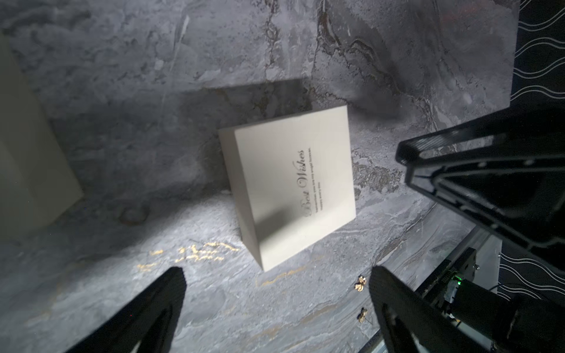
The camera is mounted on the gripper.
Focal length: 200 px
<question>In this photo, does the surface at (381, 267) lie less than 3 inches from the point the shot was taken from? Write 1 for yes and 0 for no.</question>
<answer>0</answer>
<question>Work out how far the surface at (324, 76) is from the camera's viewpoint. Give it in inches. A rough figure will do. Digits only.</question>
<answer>6</answer>
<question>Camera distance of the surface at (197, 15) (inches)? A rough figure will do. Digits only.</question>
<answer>4</answer>
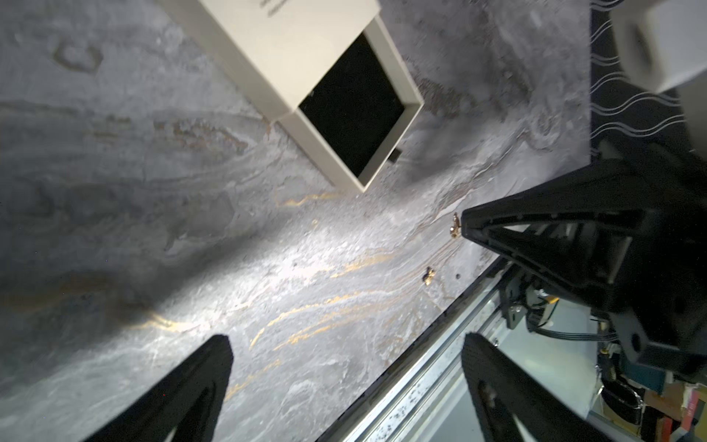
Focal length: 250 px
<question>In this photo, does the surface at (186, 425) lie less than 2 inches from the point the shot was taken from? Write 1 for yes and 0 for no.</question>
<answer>0</answer>
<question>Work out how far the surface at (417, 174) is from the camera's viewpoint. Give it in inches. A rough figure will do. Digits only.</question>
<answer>8</answer>
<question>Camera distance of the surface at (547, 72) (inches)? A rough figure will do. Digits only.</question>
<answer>13</answer>
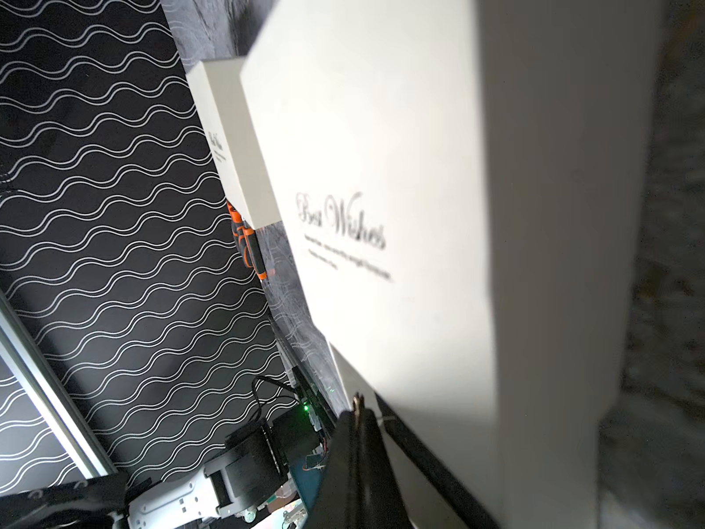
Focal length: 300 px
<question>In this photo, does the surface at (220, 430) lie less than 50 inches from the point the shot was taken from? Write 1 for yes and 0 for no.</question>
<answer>1</answer>
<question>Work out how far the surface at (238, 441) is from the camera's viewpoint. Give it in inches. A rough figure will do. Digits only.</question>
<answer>16</answer>
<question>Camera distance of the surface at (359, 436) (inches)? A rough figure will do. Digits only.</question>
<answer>3</answer>
